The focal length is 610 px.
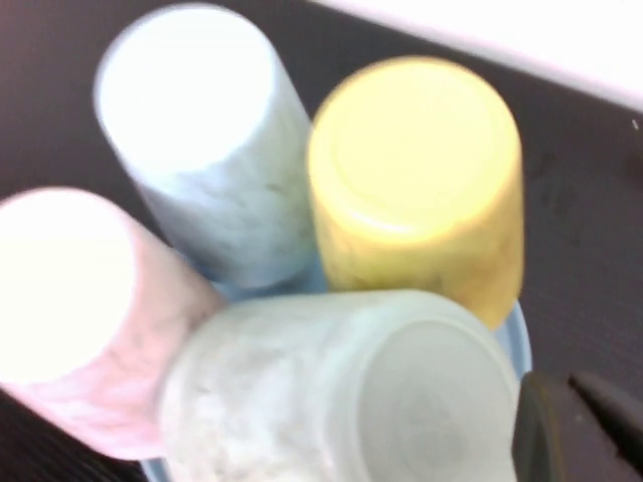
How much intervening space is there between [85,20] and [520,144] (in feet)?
1.021

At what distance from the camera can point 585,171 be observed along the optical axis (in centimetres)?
33.5

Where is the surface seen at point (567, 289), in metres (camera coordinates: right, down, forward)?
(0.128, 0.021, 0.308)

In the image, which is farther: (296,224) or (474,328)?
(296,224)

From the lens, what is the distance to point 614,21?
32.3cm

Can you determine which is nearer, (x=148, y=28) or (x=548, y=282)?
(x=148, y=28)

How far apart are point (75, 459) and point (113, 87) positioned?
202 mm

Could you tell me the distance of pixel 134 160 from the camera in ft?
0.604

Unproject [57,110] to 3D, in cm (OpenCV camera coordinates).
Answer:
(-16.9, -9.0, 40.4)

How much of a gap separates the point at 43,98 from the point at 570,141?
33.4 cm

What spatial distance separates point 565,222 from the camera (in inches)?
12.76

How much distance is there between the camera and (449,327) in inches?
6.29

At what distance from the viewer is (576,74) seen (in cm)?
36.3

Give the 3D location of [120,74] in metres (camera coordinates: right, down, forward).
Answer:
(-0.060, -0.054, 0.191)

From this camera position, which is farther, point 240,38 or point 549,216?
point 549,216

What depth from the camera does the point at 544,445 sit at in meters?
0.096

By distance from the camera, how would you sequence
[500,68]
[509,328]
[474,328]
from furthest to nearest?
[500,68] → [509,328] → [474,328]

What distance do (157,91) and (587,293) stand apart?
0.756ft

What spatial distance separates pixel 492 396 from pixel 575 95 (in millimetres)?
269

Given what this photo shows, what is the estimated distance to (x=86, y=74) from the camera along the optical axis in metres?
0.414

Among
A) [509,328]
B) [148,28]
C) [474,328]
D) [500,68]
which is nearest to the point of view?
[474,328]

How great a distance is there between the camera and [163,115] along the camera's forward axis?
0.186 metres

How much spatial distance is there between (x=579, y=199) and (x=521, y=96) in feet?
0.250
